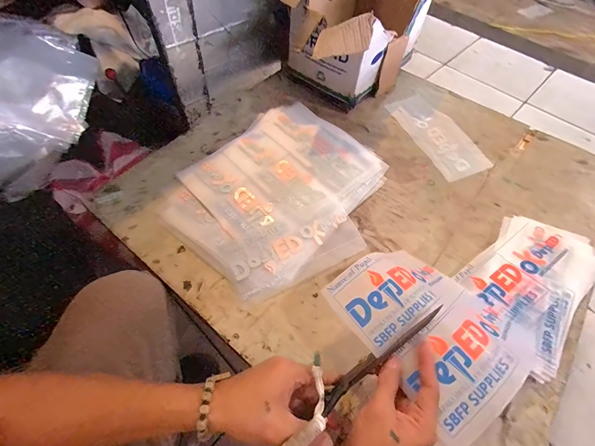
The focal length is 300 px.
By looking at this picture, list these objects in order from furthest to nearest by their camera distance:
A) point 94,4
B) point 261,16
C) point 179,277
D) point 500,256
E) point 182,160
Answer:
point 94,4, point 261,16, point 182,160, point 500,256, point 179,277

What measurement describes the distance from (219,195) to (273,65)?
0.442 meters

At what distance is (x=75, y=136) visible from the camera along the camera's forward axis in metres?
0.681

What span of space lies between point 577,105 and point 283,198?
1.531m

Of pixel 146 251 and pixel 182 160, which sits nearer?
pixel 146 251

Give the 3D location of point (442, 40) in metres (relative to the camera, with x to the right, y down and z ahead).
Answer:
(0.709, -0.896, 1.512)

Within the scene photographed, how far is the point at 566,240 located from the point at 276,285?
484 mm

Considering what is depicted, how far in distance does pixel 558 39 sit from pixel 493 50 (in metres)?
0.480

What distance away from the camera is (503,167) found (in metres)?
0.642

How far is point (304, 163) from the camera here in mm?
593

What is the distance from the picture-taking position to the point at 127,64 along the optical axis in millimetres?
964

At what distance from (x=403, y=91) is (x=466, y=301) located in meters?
0.526

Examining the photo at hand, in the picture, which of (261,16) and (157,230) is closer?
(157,230)

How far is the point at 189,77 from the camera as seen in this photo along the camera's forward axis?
2.100 ft

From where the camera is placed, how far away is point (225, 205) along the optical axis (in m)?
0.533

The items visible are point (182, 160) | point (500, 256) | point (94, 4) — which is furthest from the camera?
point (94, 4)

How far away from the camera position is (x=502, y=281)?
0.486 metres

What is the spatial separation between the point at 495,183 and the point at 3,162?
1026 mm

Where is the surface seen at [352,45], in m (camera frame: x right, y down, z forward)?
(0.096, -0.314, 0.539)

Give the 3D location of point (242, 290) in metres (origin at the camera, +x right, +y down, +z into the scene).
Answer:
(-0.084, 0.103, 0.462)

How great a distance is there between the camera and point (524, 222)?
21.70 inches

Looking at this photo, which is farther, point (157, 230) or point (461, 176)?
point (461, 176)

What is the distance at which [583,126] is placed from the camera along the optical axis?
1.287 metres
